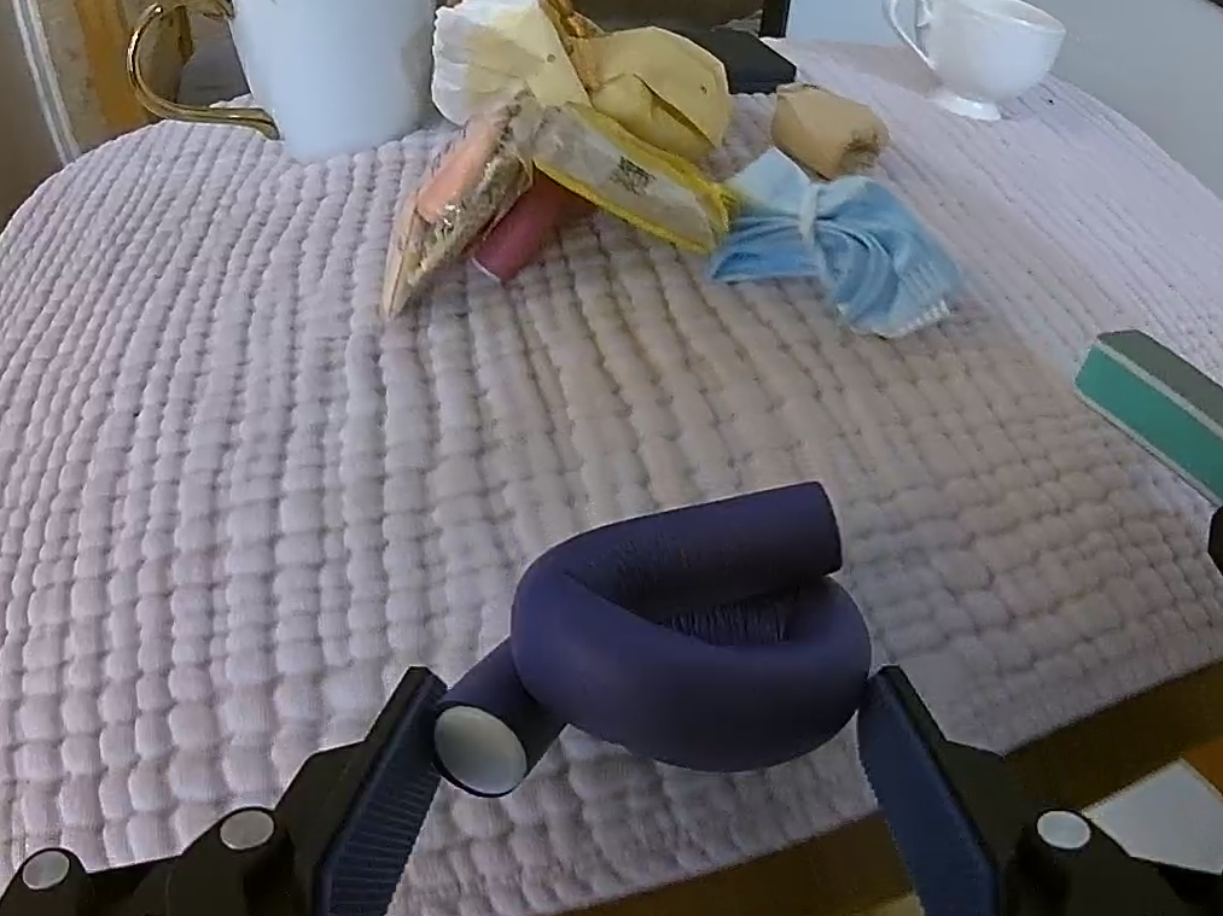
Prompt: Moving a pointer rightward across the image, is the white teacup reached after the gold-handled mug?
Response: yes

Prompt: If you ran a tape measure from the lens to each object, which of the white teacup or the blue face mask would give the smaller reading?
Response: the blue face mask

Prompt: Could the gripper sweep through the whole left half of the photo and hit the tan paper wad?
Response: no

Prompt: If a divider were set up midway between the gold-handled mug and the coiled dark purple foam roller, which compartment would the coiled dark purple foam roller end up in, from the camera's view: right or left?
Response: right

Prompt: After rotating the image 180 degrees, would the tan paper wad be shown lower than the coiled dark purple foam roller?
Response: yes

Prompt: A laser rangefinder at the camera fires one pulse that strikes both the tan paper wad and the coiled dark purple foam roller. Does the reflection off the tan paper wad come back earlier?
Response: no

